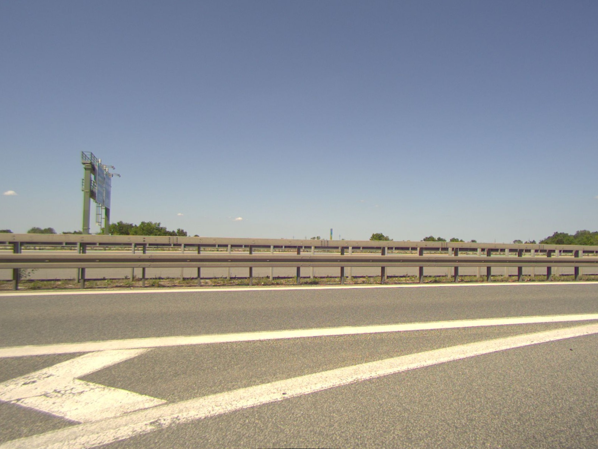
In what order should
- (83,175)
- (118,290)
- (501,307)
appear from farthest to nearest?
1. (83,175)
2. (118,290)
3. (501,307)

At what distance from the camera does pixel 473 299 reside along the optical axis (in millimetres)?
7653

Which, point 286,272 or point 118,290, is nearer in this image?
point 118,290

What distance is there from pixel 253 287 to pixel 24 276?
271 inches

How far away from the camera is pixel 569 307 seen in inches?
281

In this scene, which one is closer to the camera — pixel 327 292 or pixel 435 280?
pixel 327 292

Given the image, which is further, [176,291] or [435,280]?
[435,280]

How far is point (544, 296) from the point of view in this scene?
8.31m

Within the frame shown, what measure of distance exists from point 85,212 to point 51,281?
36.1 meters

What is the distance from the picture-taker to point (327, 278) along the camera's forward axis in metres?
11.4

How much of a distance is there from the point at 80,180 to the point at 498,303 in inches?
1759

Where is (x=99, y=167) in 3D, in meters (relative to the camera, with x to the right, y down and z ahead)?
(-24.64, -6.72, 45.43)

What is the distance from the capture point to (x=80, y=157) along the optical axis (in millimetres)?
40747

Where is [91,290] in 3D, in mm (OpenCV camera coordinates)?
(-4269, 1304, 7564)

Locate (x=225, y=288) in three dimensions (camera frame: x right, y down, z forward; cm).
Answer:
(-165, 139, 832)

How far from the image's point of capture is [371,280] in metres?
11.1

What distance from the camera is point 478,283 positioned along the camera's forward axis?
10134mm

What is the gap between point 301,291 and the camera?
8.15m

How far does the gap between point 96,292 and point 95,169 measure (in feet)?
136

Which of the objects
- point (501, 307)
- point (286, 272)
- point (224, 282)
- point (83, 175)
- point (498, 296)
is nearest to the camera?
point (501, 307)

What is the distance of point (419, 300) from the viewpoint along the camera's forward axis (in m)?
7.35

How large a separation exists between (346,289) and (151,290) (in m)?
4.28

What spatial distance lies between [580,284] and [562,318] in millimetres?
5855
